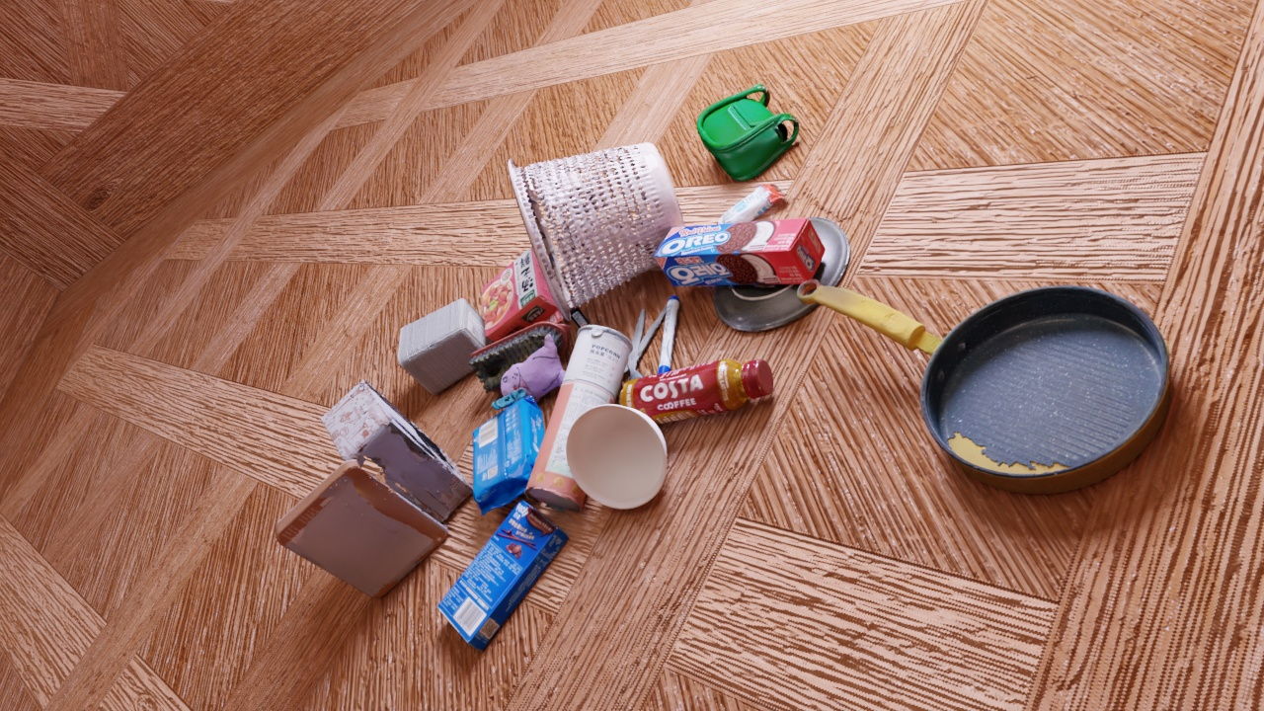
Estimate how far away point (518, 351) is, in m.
1.224
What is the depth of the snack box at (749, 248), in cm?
107.7
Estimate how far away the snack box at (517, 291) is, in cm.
131.4
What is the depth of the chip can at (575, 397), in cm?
106.7
